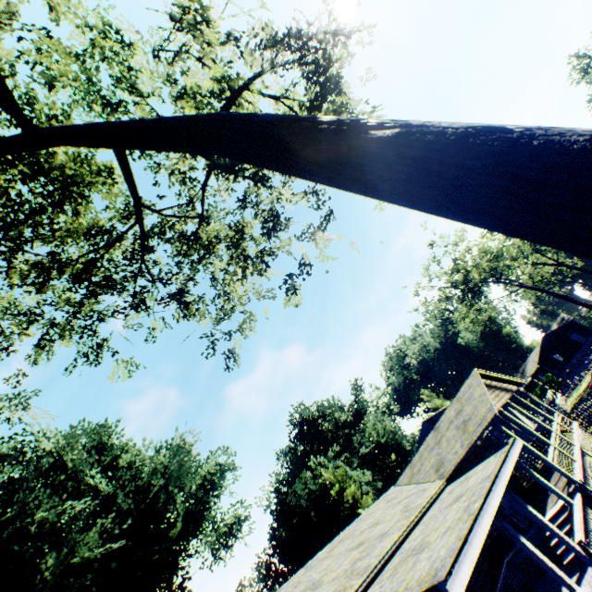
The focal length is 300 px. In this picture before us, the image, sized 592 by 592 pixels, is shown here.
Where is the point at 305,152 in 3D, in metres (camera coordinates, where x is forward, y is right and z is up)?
(2.55, 0.08, 1.24)

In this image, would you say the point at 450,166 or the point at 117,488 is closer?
the point at 450,166

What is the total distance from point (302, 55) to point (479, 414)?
1659 centimetres

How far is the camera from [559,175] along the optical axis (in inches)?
55.7

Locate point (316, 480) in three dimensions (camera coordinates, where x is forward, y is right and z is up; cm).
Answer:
(4131, 290, -2576)

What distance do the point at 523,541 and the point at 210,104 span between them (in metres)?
13.4

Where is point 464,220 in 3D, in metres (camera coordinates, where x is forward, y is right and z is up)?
(1.87, 1.06, 0.48)

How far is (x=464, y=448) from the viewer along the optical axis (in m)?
14.3

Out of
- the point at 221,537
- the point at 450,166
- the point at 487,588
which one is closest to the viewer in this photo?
the point at 450,166

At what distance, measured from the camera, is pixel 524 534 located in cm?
1359

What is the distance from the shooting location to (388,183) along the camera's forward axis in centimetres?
208

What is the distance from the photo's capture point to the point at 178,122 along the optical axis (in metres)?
3.88

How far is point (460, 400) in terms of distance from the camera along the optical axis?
1828 centimetres

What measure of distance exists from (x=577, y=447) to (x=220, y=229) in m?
21.0

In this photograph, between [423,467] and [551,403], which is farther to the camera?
[551,403]

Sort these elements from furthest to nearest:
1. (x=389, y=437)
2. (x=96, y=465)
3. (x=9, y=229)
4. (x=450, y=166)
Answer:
(x=389, y=437) → (x=96, y=465) → (x=9, y=229) → (x=450, y=166)

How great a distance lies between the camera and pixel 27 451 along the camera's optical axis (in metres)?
28.3

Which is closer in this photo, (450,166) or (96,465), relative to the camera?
(450,166)

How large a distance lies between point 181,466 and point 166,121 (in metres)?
37.5

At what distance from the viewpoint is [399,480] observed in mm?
21266

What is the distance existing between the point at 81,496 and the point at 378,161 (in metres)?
40.9

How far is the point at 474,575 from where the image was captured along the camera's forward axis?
39.2ft

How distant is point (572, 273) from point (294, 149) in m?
99.6
